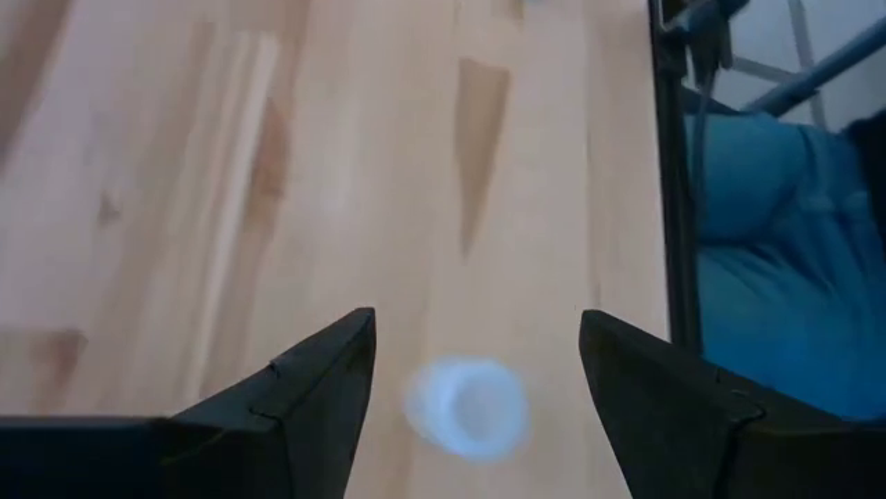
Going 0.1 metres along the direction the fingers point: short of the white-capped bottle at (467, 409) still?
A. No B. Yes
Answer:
A. No
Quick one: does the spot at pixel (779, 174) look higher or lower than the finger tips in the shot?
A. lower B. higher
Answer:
B. higher
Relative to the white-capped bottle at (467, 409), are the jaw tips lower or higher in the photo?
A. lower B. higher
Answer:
B. higher
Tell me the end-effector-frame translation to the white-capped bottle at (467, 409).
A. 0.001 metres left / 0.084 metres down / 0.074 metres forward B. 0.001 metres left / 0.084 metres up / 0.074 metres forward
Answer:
A. 0.001 metres left / 0.084 metres down / 0.074 metres forward
